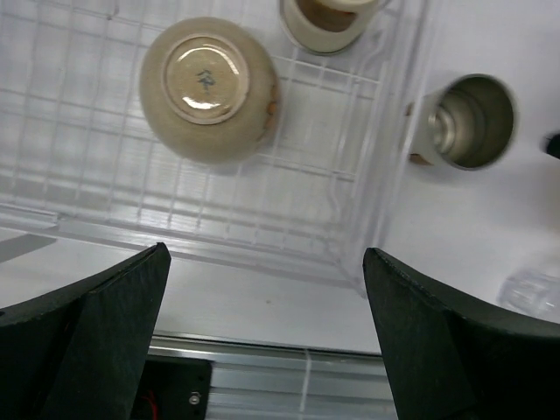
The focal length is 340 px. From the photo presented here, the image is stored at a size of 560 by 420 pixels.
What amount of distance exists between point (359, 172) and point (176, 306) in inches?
9.40

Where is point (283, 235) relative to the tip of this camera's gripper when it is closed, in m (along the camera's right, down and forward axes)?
(0.010, 0.007, 0.211)

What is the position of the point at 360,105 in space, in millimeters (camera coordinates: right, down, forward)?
(83, -110, 350)

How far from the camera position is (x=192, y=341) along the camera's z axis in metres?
0.368

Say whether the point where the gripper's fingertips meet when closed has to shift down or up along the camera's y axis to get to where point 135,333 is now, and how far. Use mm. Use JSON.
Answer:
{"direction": "down", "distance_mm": 24}

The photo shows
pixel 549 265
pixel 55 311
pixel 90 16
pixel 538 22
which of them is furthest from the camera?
pixel 549 265

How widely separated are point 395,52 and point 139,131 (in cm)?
26.9

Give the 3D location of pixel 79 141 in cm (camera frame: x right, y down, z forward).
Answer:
(-19.4, -6.9, 33.0)

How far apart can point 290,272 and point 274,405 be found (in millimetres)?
155

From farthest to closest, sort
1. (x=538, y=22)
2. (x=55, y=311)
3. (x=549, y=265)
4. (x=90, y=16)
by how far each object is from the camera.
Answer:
(x=549, y=265) → (x=538, y=22) → (x=90, y=16) → (x=55, y=311)

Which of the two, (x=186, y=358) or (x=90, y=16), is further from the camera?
(x=186, y=358)

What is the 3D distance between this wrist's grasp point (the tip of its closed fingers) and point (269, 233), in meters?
0.210

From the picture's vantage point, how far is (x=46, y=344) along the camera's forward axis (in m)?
0.073

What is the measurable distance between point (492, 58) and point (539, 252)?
0.224 metres

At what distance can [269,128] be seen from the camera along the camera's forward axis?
10.66 inches

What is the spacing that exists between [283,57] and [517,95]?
0.834 ft

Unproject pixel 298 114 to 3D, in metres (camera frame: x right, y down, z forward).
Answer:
(0.020, -0.099, 0.346)

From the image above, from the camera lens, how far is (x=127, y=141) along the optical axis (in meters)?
0.335

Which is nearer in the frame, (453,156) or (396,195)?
(453,156)

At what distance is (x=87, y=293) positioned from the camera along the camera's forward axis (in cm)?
9.2

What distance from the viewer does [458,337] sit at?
7.0 centimetres

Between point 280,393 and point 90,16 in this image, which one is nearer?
point 90,16

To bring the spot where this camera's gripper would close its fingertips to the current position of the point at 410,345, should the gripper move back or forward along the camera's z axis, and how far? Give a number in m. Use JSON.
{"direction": "back", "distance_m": 0.054}

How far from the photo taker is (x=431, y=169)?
366 mm

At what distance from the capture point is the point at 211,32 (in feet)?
0.743

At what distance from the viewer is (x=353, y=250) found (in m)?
0.370

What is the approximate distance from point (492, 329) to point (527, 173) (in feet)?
1.309
